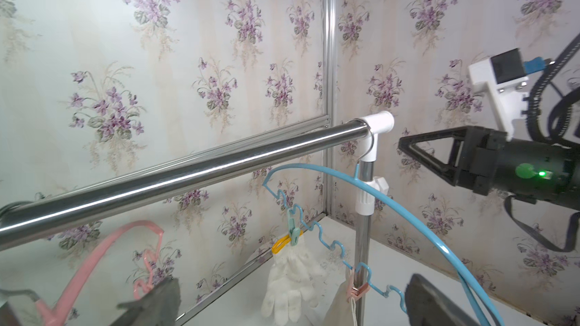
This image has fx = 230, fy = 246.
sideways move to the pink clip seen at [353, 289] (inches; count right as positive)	3.9
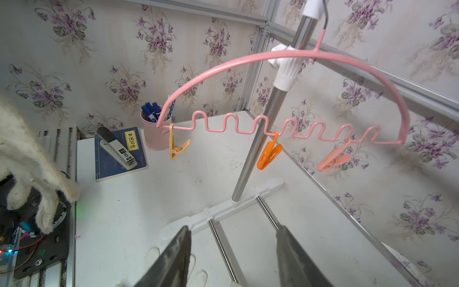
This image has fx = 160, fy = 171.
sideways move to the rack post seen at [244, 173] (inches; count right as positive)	1.1
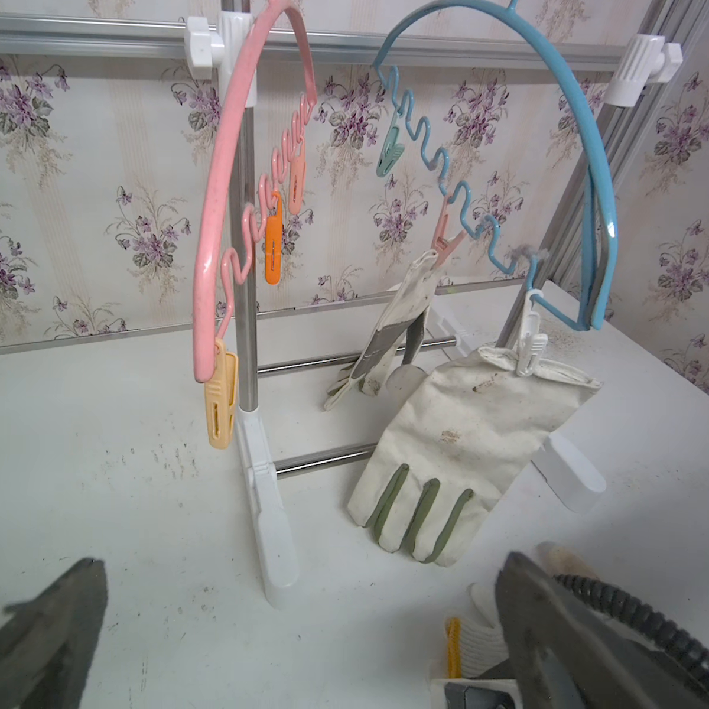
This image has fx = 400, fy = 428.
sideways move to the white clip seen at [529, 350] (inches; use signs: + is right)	7.5
